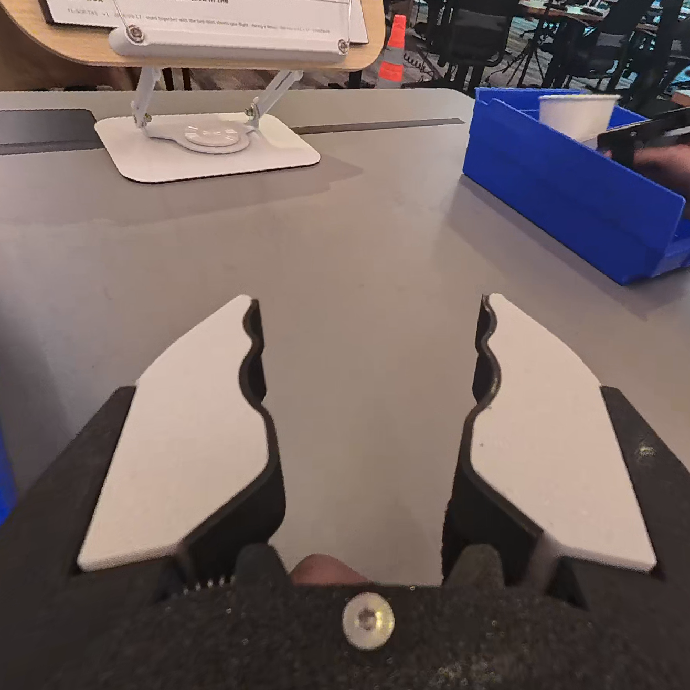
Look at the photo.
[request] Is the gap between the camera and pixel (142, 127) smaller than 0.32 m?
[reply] nope
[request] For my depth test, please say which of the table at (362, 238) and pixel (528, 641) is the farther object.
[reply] table at (362, 238)
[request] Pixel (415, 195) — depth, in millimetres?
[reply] 493
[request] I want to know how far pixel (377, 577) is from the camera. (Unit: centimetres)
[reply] 21
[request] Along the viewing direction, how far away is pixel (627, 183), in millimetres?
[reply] 364
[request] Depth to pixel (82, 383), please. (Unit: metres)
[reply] 0.26
